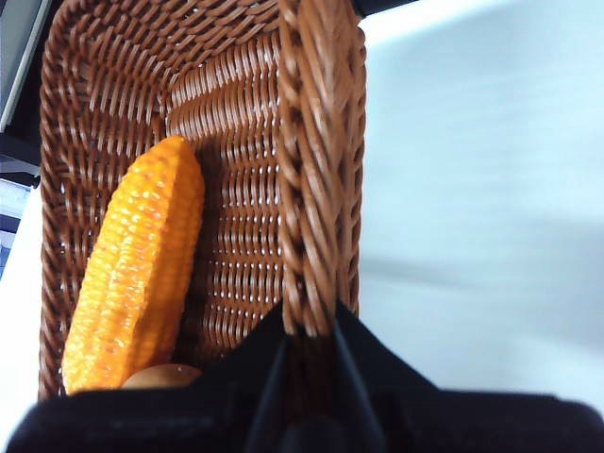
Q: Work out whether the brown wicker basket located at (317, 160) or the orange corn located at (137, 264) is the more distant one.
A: The orange corn
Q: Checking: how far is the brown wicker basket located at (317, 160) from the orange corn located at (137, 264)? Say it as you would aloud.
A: Twelve centimetres
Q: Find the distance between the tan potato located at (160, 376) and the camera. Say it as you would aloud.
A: Eighteen centimetres
